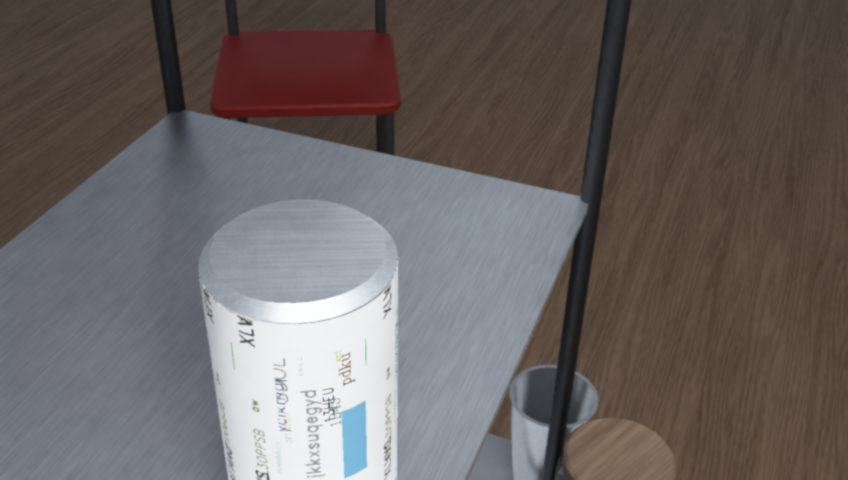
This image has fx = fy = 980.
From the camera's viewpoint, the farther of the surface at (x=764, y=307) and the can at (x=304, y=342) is the surface at (x=764, y=307).
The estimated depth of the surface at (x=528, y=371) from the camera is 30.1 inches.
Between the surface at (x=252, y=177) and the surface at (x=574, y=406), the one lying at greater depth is the surface at (x=574, y=406).
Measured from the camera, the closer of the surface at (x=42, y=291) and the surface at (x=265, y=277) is the surface at (x=265, y=277).
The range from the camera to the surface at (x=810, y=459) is 79.3 inches.
